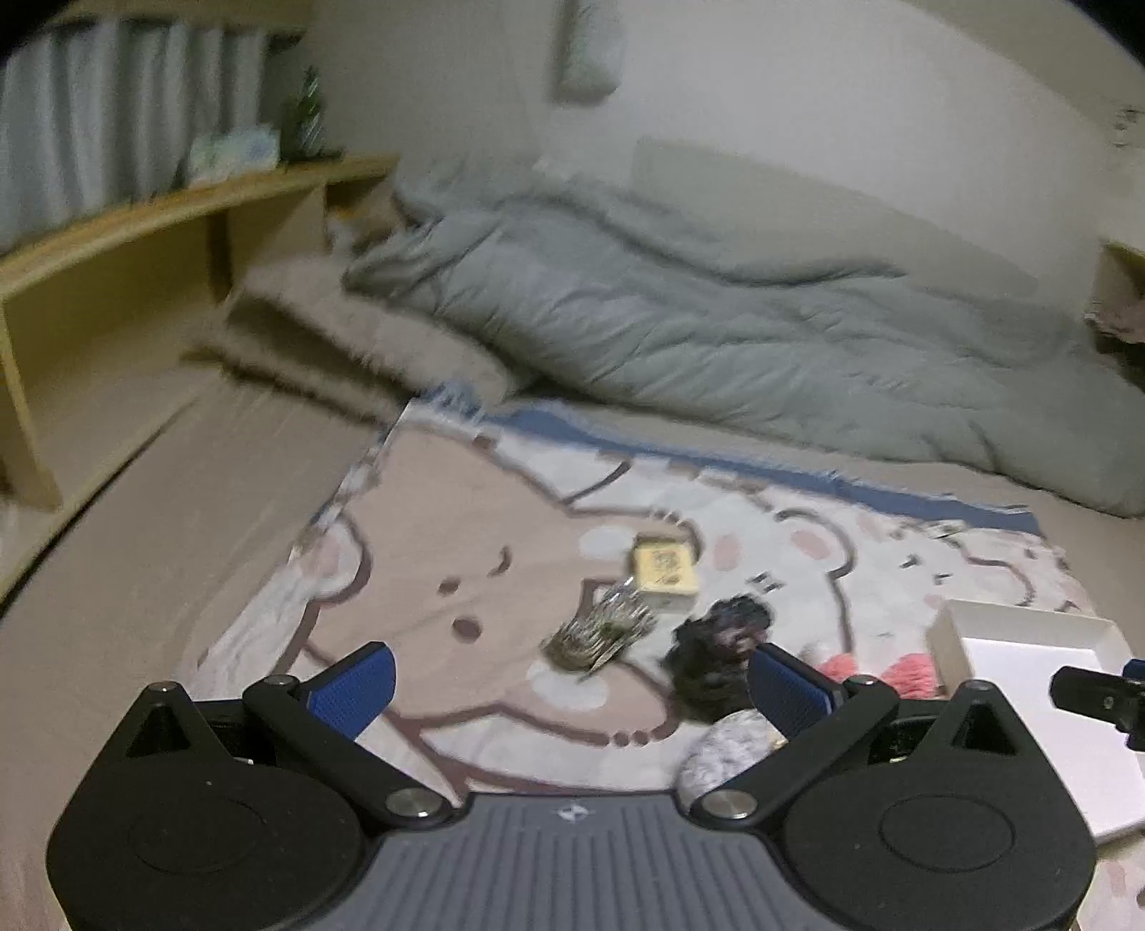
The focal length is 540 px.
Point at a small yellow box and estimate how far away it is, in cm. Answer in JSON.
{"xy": [662, 563], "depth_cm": 46.6}
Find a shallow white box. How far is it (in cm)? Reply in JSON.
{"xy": [1011, 648], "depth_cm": 42.7}
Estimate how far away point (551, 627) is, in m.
0.432
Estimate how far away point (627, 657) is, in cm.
41.4
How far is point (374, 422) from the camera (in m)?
0.648
